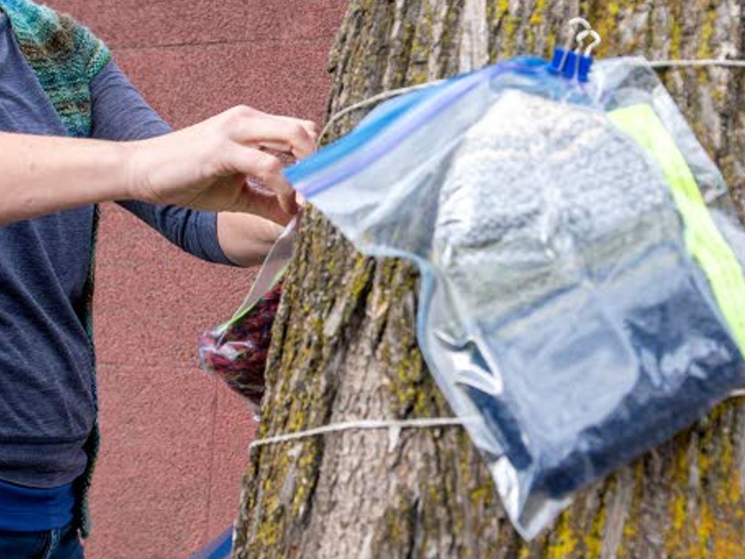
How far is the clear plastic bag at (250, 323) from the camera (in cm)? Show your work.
Edges: (290, 224), (251, 405)
Physical size ≈ 20.6 cm
Size in pixels = √((290 − 251)² + (405 − 224)²) = 185 px
Focal length ≈ 1190 px
Depth = focal length × physical size ÷ size in pixels = 1190 × 20.6 ÷ 185 = 132.5 cm
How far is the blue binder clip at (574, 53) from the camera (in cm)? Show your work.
Edges: (585, 19), (565, 79)
Physical size ≈ 4.8 cm
Size in pixels = √((585 − 565)² + (79 − 19)²) = 63 px
Depth = focal length × physical size ÷ size in pixels = 1190 × 4.8 ÷ 63 = 90.7 cm
